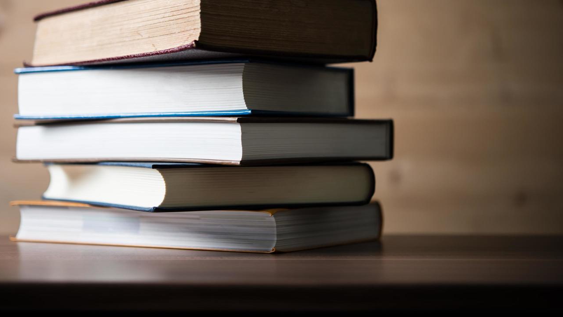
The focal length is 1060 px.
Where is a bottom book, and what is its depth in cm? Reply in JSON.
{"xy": [198, 226], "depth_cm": 68.4}
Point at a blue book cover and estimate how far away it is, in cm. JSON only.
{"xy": [186, 113], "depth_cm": 68.3}
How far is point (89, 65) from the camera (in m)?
0.726
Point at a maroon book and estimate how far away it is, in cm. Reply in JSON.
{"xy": [211, 27], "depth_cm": 65.0}
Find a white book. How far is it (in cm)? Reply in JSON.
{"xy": [206, 140], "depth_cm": 67.3}
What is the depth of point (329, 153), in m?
0.718
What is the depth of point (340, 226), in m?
0.732
